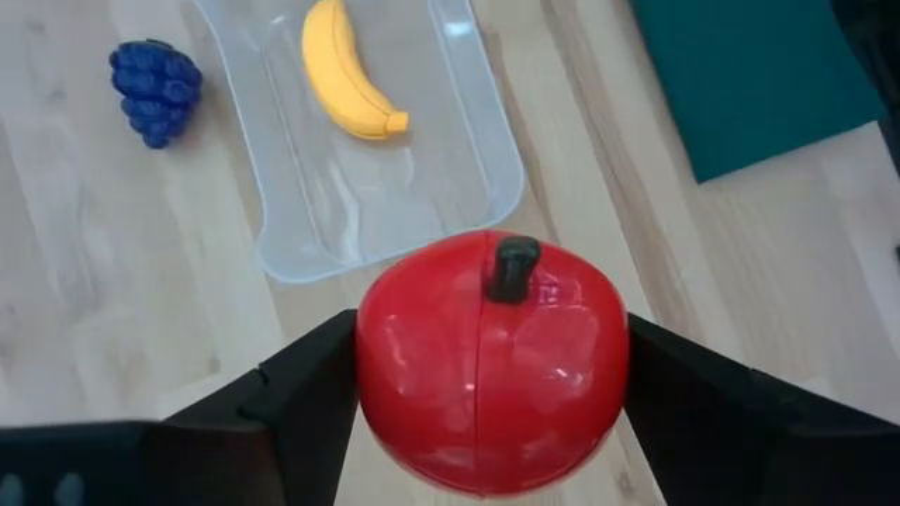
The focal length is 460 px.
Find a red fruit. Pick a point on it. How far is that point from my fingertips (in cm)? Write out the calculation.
Where the fingertips would meet: pixel (496, 337), depth ≈ 11.0 cm
Red fruit: pixel (491, 364), depth ≈ 7.7 cm
Forward = object depth - fingertip depth = 7.7 - 11.0 = -3.3 cm
Right of the fingertips ≈ -0.4 cm
Down from the fingertips ≈ -0.1 cm
Distance = √(forward² + right² + down²) = √((-3.3)² + (-0.4)² + (-0.1)²) = 3.3 cm
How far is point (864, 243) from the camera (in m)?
0.286
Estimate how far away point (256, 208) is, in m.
0.296
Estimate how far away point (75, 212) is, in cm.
29.9
